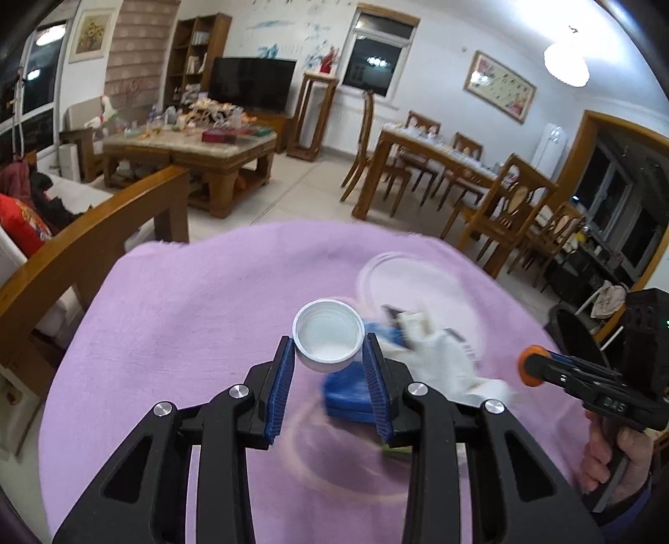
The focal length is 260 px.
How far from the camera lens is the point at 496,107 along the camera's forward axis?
93.31 inches

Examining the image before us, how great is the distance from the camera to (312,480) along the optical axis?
0.132 meters

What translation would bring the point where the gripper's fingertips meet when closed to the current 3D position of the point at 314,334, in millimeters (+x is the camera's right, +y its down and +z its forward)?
(-6, -9, -6)

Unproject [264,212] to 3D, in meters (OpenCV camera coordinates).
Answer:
(-0.471, -0.512, 1.828)

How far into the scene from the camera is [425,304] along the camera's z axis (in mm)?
297

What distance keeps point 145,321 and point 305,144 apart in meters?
3.511

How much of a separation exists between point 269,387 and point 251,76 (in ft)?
12.421

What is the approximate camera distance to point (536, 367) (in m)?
0.148

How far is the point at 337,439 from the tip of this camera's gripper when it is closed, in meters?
0.081

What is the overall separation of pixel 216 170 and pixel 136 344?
5.012 ft

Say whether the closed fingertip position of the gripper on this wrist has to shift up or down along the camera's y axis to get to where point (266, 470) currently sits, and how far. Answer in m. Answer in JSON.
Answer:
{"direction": "down", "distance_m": 0.087}

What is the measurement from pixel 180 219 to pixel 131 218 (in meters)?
0.260

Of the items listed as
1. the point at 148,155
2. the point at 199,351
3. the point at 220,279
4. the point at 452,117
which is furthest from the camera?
the point at 452,117

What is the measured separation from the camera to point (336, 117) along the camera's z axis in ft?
9.902

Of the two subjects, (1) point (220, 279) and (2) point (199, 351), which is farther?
(1) point (220, 279)

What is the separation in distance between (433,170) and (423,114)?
0.970 meters

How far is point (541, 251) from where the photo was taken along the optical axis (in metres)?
2.129

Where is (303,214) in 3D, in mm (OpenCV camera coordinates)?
(-189, -529, 1963)

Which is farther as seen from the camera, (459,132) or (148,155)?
(459,132)

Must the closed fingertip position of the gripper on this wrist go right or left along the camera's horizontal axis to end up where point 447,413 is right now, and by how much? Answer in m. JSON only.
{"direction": "right", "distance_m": 0.035}

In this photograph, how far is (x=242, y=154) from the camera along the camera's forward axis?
1.501 meters

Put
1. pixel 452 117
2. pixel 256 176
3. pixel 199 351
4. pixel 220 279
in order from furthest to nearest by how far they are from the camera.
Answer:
1. pixel 452 117
2. pixel 256 176
3. pixel 220 279
4. pixel 199 351

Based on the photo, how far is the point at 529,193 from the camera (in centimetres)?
130.4

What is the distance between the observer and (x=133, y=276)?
0.215 metres

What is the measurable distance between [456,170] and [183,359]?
197.5cm

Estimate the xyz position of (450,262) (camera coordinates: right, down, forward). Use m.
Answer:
(0.190, -0.030, 0.366)
